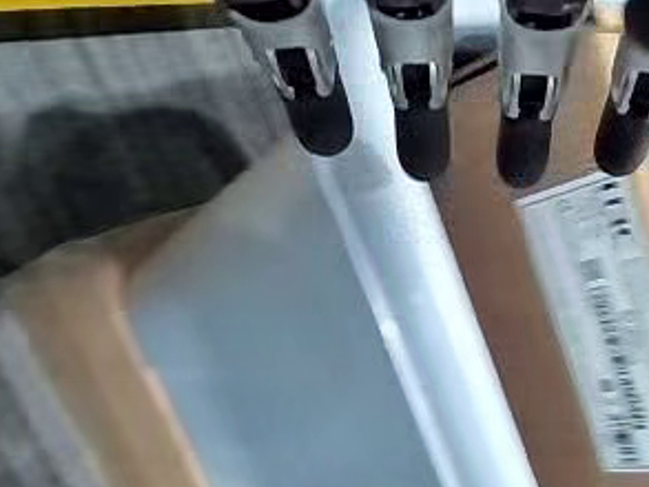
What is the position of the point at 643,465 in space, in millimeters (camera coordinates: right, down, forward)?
(121, 85, 240)

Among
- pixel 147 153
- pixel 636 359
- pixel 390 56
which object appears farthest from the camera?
pixel 147 153

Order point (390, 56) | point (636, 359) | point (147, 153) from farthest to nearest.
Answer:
point (147, 153) > point (636, 359) > point (390, 56)

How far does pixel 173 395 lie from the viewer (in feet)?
1.57

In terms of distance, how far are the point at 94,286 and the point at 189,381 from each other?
0.12 meters

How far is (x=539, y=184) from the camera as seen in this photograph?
0.25 m

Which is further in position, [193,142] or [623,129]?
[193,142]

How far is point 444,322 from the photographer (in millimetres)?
252

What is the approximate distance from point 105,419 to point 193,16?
390 millimetres

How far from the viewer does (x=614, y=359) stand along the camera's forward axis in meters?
0.24

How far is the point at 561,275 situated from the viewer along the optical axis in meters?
0.25

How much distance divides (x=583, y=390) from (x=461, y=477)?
0.201 feet

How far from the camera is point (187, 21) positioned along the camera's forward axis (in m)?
0.73

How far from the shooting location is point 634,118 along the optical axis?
160 millimetres

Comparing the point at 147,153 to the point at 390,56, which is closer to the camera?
the point at 390,56

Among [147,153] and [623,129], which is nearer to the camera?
[623,129]

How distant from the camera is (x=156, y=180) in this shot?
688 millimetres

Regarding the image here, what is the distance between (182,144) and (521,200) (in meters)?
0.50

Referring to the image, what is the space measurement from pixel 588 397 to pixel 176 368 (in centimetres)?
28.7

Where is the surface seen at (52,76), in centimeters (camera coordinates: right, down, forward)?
(-21.9, -13.5, 66.2)

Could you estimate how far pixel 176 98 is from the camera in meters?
0.71

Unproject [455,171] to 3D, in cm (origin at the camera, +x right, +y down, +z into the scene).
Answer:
(5.2, -2.9, 27.6)

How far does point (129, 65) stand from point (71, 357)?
270 mm
